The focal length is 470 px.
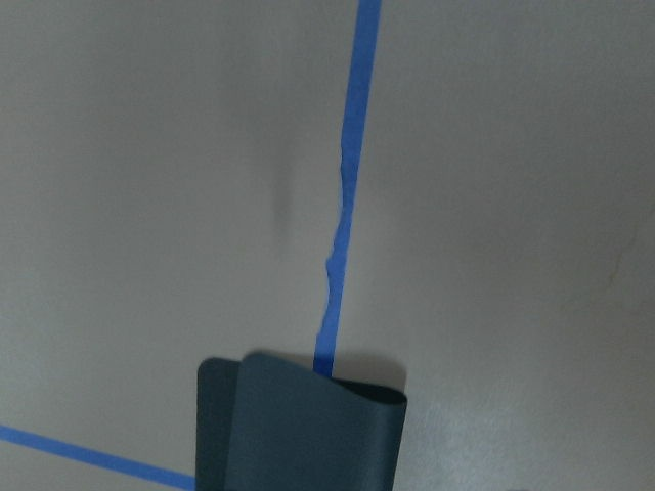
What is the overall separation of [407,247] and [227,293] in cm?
9.5

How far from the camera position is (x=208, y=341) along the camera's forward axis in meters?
0.251

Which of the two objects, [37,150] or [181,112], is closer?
[181,112]

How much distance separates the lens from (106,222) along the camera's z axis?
251 millimetres

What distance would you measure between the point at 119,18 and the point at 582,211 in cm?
23.4

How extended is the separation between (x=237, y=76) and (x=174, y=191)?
66 mm

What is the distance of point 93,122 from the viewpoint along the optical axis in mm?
243

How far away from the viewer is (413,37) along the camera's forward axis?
204 millimetres

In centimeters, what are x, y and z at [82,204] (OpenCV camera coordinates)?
(-13.1, -2.1, 25.2)

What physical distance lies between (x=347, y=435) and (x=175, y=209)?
0.467 feet

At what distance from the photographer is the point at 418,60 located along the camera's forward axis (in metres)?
0.205

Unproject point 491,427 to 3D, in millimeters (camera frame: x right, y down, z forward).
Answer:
(79, 88, 227)

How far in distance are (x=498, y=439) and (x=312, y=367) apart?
0.096 m

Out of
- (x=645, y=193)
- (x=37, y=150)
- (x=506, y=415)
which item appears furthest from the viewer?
(x=37, y=150)

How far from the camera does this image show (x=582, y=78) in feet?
0.634

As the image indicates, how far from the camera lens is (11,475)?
29.8 cm

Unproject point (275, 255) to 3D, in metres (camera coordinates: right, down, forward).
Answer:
(-0.026, 0.006, 0.234)

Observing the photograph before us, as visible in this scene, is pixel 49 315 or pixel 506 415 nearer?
pixel 506 415

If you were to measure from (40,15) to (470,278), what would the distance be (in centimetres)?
25.1

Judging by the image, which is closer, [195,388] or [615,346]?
[615,346]

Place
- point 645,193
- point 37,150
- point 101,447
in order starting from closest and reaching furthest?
point 645,193
point 37,150
point 101,447

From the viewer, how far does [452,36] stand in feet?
0.658

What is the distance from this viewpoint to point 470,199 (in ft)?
0.691
